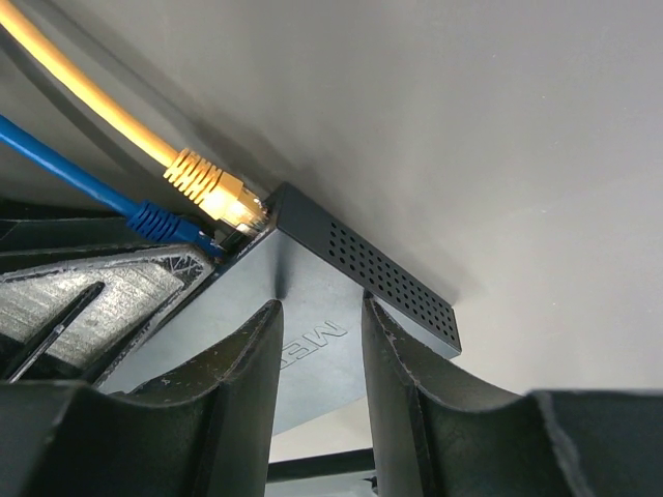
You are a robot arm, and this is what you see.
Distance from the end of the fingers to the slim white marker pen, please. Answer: The camera can't see the slim white marker pen from here.
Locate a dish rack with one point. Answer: No dish rack in view, so I can't say.
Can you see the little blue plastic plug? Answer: yes
